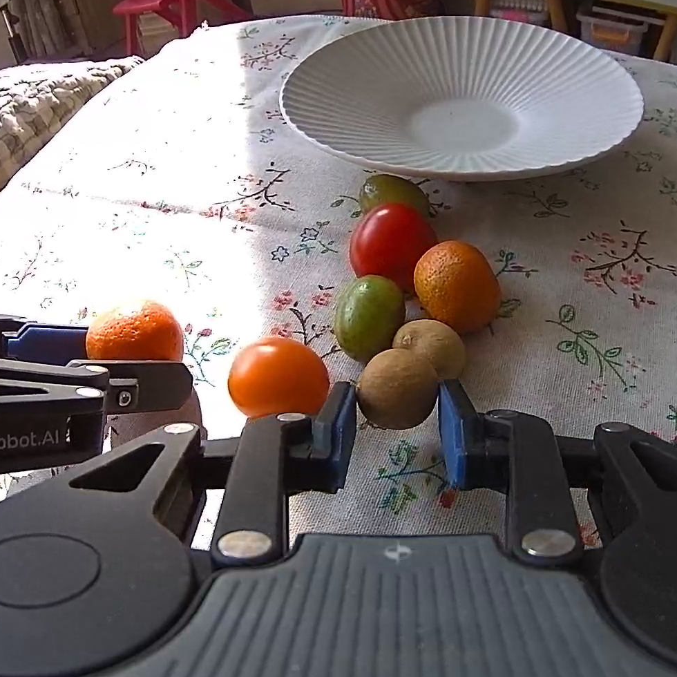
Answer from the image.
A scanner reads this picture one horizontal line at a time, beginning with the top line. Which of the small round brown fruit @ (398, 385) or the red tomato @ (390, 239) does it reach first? The red tomato
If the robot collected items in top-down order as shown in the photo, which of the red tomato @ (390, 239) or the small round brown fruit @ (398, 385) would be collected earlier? The red tomato
